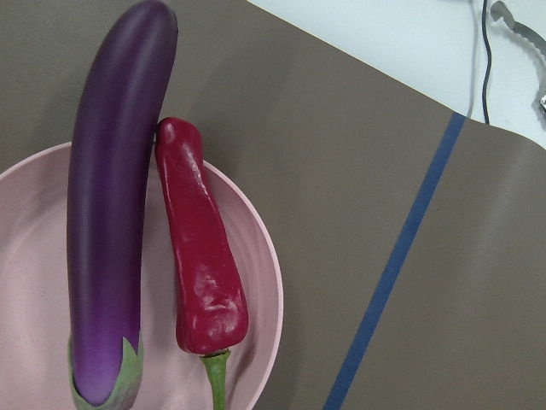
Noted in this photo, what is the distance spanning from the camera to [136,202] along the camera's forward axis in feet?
0.703

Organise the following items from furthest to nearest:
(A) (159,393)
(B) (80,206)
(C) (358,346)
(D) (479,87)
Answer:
(D) (479,87)
(C) (358,346)
(A) (159,393)
(B) (80,206)

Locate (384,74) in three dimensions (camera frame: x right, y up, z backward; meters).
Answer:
(0.083, 0.099, -0.297)

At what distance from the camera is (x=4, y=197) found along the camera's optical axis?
0.775 ft

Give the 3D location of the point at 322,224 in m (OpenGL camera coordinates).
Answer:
(0.034, -0.012, -0.272)

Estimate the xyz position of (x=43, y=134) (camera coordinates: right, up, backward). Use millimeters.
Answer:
(-155, 49, -266)

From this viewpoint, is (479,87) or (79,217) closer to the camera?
(79,217)

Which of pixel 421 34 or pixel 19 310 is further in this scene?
pixel 421 34

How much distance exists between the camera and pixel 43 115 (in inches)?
10.59

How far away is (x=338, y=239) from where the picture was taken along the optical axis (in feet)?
0.888

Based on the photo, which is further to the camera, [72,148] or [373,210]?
[373,210]

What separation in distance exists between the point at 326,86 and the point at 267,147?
0.065 metres

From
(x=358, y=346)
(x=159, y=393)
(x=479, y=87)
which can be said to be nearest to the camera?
(x=159, y=393)

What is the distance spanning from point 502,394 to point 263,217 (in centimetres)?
19.7

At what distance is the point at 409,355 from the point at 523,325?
8.5 centimetres

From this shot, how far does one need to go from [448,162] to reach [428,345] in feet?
0.423

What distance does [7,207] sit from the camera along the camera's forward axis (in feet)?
0.786

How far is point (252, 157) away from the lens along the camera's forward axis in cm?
27.7

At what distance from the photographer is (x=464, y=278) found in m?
0.273

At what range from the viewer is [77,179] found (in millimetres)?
202

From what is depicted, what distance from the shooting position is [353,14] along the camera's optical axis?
0.415 m

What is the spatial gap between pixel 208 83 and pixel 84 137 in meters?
0.110

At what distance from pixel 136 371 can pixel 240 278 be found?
79 mm
